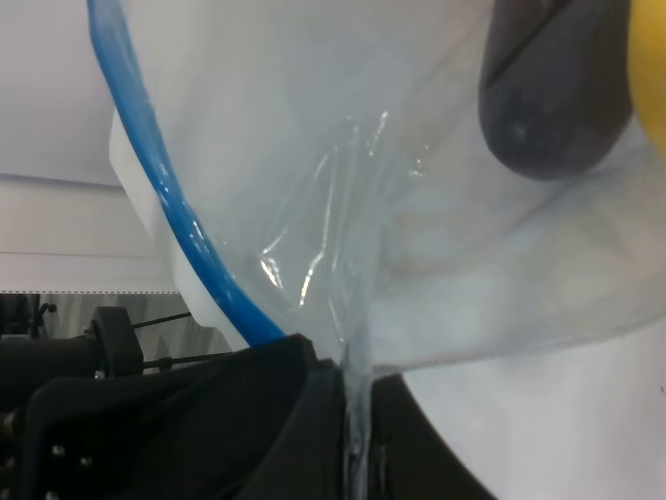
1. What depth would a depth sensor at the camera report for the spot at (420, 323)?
28.2 centimetres
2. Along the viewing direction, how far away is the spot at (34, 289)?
118.8 centimetres
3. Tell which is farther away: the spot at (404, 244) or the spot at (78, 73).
the spot at (78, 73)
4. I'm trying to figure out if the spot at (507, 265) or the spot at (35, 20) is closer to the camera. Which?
the spot at (507, 265)
